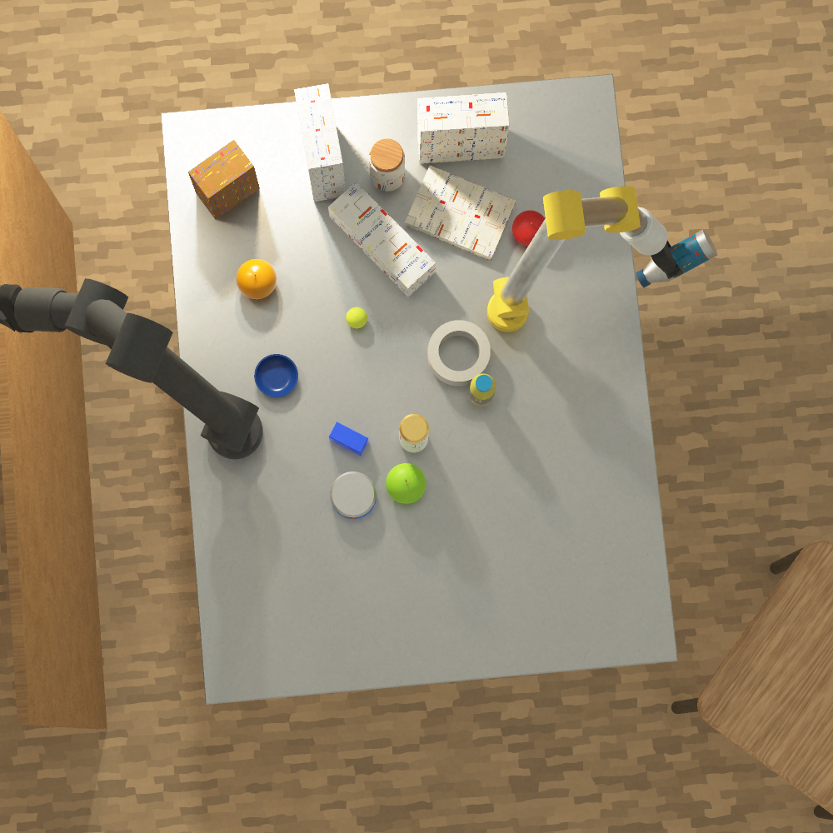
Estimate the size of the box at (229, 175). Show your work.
Physical size ≈ 11.1 cm
Endpoints: (199, 197), (249, 162)
Size in the image = √((249 - 199)² + (197 - 162)²) = 61 px
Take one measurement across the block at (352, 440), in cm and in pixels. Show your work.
Physical size ≈ 6.7 cm
Endpoints: (332, 430), (365, 447)
Size in the image = √((365 - 332)² + (447 - 430)²) = 37 px
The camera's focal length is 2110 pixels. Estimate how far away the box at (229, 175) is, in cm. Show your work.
Distance = focal length × physical size / size in the image = 2110 × 11.1 / 61 = 384.0 cm
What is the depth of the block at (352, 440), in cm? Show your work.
Distance = focal length × physical size / size in the image = 2110 × 6.7 / 37 = 382.1 cm
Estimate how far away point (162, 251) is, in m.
4.78
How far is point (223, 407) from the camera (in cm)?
365.0
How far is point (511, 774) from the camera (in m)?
4.60
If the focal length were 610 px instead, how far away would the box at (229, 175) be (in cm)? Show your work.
Distance = focal length × physical size / size in the image = 610 × 11.1 / 61 = 111.0 cm
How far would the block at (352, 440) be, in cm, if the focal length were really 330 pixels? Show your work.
Distance = focal length × physical size / size in the image = 330 × 6.7 / 37 = 59.8 cm
